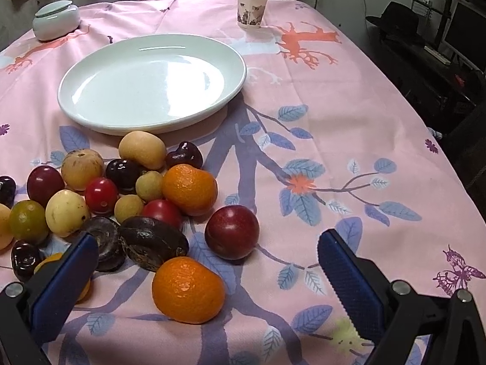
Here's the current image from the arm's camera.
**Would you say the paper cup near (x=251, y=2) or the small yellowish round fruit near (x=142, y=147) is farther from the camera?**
paper cup

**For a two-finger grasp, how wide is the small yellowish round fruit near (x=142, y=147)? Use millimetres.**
29

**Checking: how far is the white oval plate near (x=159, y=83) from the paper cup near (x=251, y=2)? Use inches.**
12.0

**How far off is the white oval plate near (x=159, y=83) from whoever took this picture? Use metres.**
0.355

